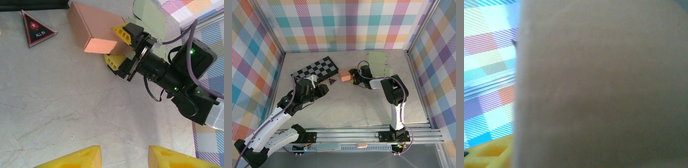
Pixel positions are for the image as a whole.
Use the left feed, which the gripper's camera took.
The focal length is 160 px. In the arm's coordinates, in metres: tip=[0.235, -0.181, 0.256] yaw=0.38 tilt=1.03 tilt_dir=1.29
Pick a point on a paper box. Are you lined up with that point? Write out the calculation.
Paper box: at (96, 25)
Where the gripper would land if lowered straight down: (21, 146)
Error right in the picture ≈ 0.085 m
Error up in the picture ≈ 0.245 m
Picture right, in the arm's axes = (cos(yaw), sin(yaw)) = (cos(0.38), sin(0.38)) = (0.929, 0.371)
Picture up, in the arm's axes = (-sin(yaw), cos(yaw)) = (-0.371, 0.929)
Move = error right × picture right + error up × picture up = 0.085 × (0.929, 0.371) + 0.245 × (-0.371, 0.929) = (-0.012, 0.259) m
Target = tip + move = (0.235, -0.181) + (-0.012, 0.259) = (0.223, 0.078) m
Distance to move = √((-0.012)² + 0.259²) = 0.259 m
Lined up (within 0.02 m)? 0.259 ≥ 0.02, so no
